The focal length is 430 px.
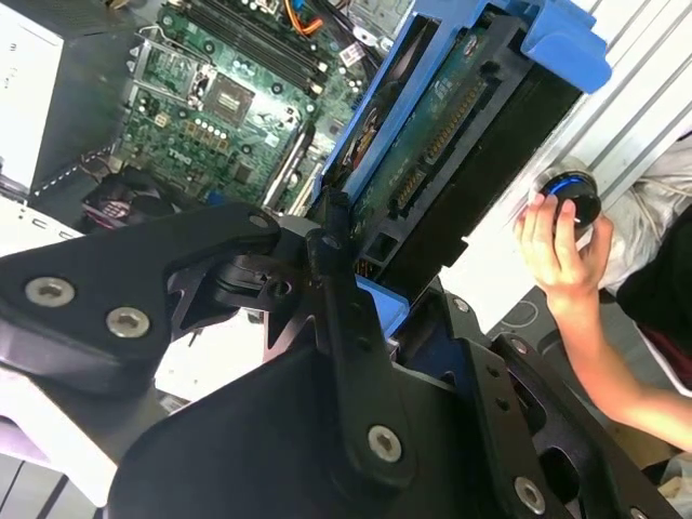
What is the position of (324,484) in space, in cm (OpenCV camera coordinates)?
(-0.3, 3.3, 6.2)

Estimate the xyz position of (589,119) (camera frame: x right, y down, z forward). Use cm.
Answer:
(26.8, -15.1, 46.4)

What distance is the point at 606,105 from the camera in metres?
0.456

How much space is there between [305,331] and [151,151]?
0.451m

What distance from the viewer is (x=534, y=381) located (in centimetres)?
10.7

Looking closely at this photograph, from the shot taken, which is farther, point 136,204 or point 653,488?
point 136,204

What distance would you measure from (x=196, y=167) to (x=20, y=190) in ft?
0.569

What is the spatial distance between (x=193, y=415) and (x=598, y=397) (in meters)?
0.746

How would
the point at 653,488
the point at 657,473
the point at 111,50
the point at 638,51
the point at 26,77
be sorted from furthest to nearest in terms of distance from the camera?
the point at 657,473 > the point at 638,51 > the point at 111,50 > the point at 26,77 > the point at 653,488

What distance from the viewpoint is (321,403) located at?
0.072 meters

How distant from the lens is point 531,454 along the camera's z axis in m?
0.076

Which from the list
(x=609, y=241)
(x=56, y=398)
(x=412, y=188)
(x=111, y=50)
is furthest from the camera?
(x=609, y=241)

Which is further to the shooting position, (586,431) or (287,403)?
(586,431)

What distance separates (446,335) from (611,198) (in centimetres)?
50.3

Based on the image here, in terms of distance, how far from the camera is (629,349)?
5.616ft

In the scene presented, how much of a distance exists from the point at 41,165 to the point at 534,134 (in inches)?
15.18

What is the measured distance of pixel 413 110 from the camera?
12.9 centimetres

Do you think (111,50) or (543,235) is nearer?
(111,50)

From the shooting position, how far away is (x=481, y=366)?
3.68 inches

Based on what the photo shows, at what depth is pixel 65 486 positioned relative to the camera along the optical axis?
1.185m

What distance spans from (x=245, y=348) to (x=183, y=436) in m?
0.619

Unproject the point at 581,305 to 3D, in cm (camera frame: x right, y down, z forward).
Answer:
(30.1, 6.1, 54.0)

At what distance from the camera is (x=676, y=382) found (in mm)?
866
